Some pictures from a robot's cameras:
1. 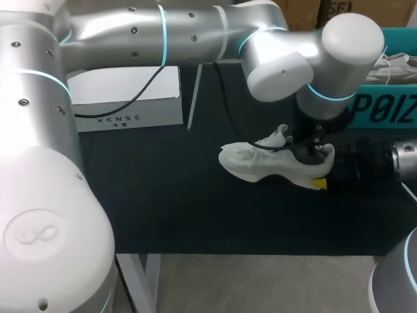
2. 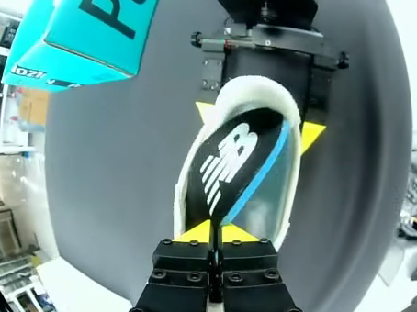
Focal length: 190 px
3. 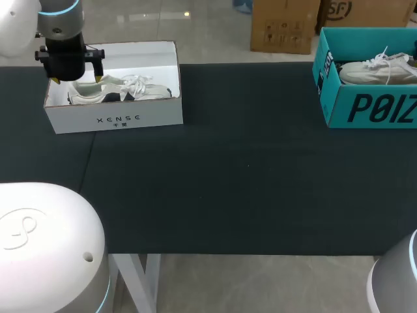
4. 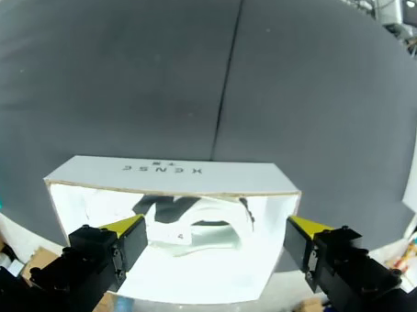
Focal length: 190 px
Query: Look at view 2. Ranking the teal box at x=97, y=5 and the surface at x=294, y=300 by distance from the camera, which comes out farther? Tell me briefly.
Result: The surface at x=294, y=300 is further.
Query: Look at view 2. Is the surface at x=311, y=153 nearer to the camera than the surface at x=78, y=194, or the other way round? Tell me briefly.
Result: Looks like the surface at x=311, y=153.
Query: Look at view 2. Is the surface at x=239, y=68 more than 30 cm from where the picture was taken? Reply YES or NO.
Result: NO
